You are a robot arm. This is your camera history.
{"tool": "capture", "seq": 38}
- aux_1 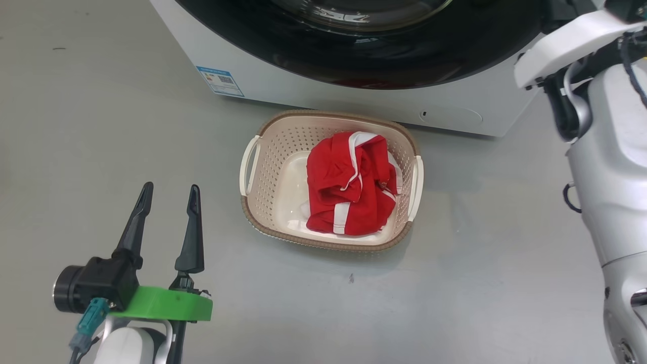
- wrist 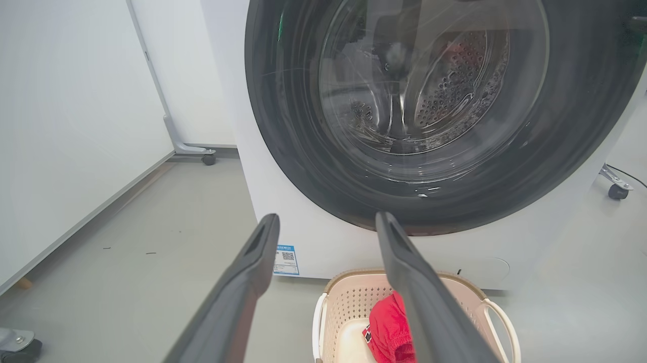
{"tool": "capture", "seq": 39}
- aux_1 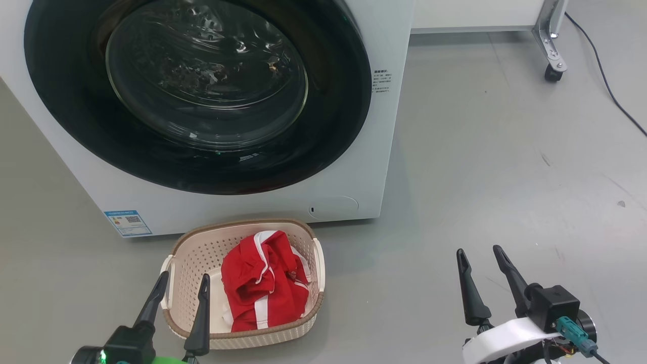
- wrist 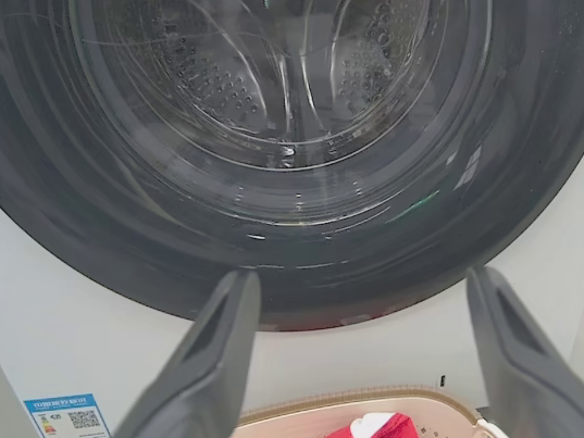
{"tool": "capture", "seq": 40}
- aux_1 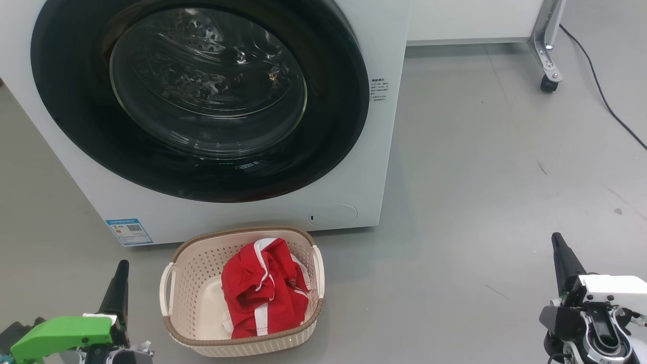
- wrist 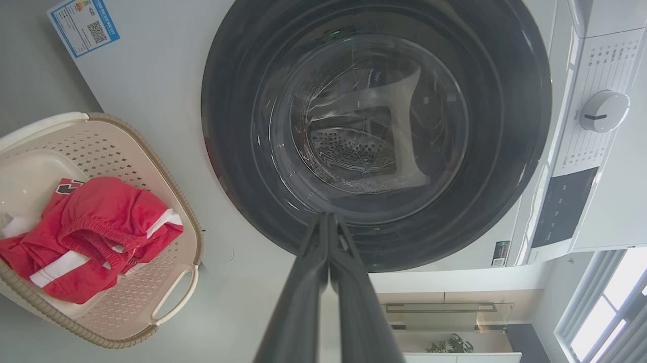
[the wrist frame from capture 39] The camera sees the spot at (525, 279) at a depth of 51 cm.
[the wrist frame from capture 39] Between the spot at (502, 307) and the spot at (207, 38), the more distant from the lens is the spot at (207, 38).
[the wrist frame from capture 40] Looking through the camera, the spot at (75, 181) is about 35 cm away.
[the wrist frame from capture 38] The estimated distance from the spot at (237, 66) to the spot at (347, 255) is 40 cm.
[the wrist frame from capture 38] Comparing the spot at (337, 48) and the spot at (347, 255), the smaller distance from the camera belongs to the spot at (337, 48).
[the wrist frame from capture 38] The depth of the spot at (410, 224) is 42 cm.
